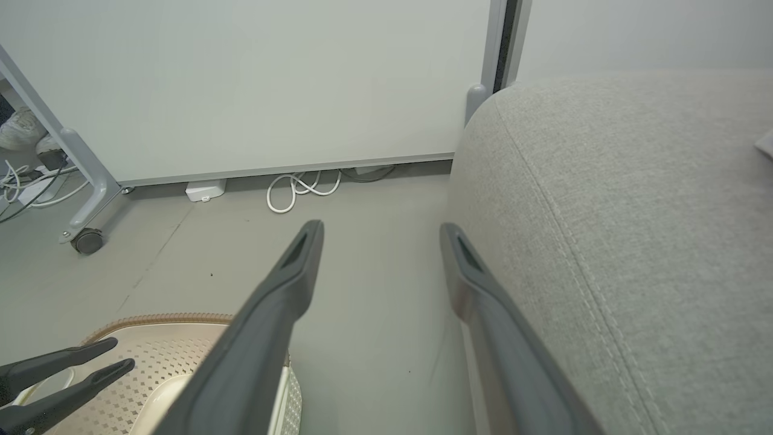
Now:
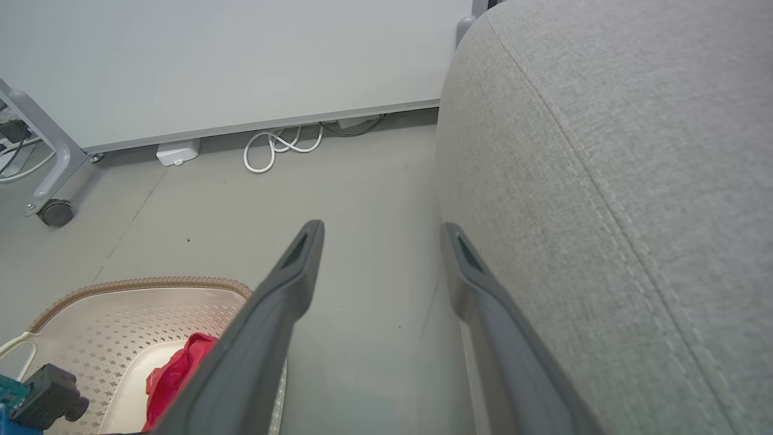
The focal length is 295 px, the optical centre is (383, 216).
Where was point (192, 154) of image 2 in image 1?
[218, 192]
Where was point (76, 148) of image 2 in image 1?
[113, 181]
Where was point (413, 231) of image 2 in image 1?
[424, 276]
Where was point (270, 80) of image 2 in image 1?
[297, 131]
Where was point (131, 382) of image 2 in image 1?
[150, 412]
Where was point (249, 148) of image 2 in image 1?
[271, 189]
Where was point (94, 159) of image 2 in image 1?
[125, 191]
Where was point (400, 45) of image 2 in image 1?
[416, 107]
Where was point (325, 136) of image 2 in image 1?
[342, 181]
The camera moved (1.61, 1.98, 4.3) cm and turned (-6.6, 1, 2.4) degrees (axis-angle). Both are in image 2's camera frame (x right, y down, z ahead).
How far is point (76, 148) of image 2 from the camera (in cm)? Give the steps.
In image 1: (113, 181)
Lens distortion: too large to triangulate
Estimated depth ≈ 69.3 cm
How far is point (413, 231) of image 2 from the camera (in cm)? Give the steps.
In image 1: (424, 276)
Lens distortion: small
Corrected for the turn = (424, 276) rotated by (6.6, -1, -2.4) degrees = (420, 240)
Shift in y = 240 - 231 = 9 px, too small to triangulate
Estimated depth ≈ 53.7 cm
